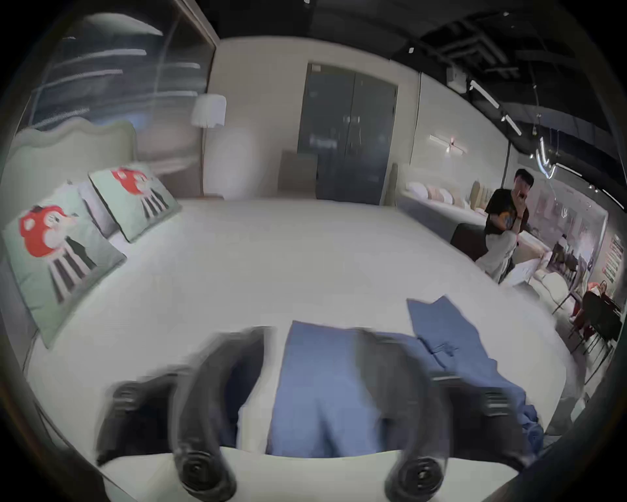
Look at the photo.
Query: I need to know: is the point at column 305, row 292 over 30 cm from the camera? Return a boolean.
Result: True
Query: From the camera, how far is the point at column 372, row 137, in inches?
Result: About 94 in.
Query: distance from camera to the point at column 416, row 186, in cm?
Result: Approximately 242 cm.
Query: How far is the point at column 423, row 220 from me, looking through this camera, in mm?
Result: It's roughly 2071 mm from the lens.
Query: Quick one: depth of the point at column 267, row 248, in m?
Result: The camera is 0.57 m from the point at column 267, row 248.
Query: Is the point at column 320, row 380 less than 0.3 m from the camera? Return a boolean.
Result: True
